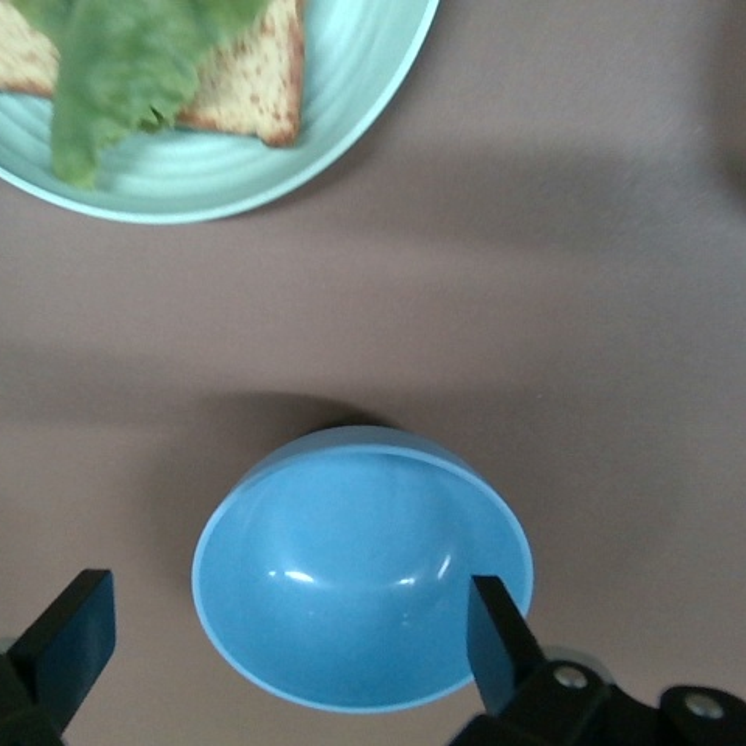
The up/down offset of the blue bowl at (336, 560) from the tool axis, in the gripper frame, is 3.5 cm down.
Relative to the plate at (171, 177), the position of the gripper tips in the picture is lower.
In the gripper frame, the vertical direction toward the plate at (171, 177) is up.
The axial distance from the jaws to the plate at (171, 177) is 7.0 cm.
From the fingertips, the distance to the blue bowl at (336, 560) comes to 12.8 cm.
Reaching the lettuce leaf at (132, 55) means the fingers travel 5.0 cm left, 15.9 cm up and 3.2 cm forward.
